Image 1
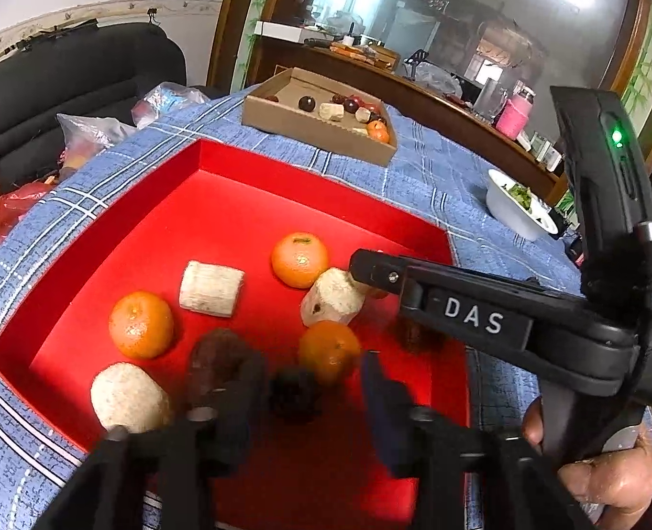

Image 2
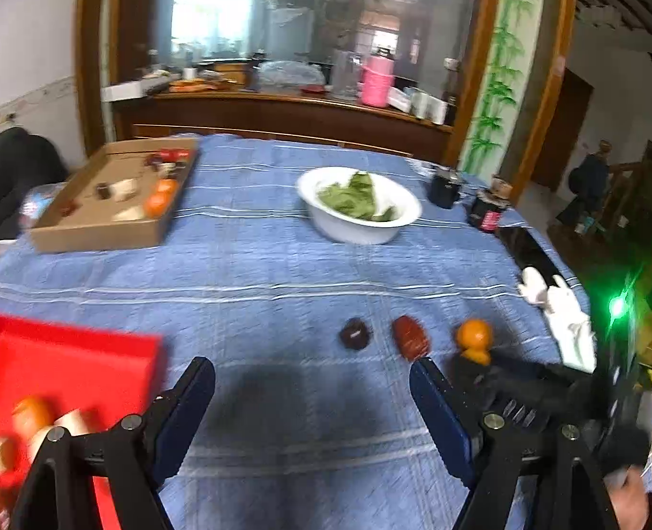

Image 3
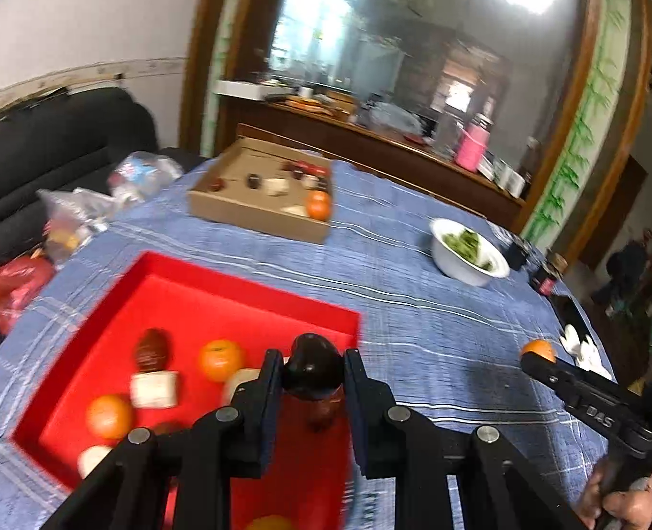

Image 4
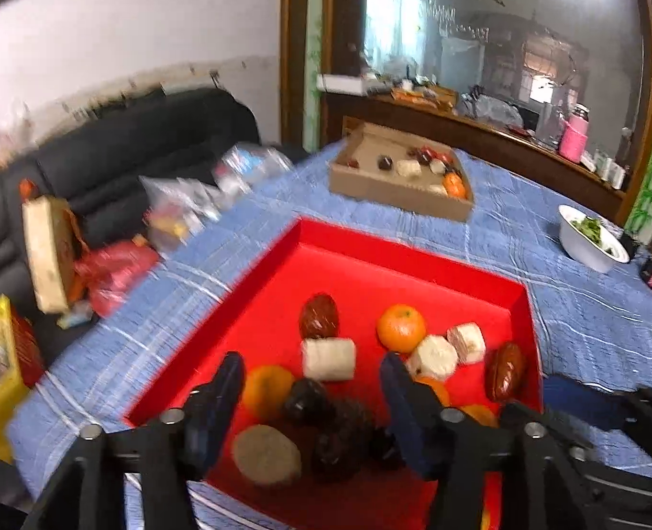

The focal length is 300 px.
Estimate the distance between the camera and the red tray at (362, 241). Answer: 27.5 centimetres.
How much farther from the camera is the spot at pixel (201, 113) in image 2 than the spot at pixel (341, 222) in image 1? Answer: 49.9 centimetres.
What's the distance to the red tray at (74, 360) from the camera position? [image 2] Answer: 17.4 centimetres.
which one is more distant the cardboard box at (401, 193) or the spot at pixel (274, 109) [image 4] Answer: The spot at pixel (274, 109).
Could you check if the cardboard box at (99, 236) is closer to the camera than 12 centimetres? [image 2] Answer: No.
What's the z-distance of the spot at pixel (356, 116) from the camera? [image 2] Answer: 73.0 centimetres.
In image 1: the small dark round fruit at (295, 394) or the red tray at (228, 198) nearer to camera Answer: The small dark round fruit.
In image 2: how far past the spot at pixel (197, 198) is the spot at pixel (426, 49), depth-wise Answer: 31.2 centimetres.
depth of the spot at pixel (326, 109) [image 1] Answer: 41.8 centimetres.
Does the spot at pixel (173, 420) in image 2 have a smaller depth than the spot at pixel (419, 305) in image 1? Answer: Yes.
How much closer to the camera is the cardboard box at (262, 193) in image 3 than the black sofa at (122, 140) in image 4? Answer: 27.2 centimetres.
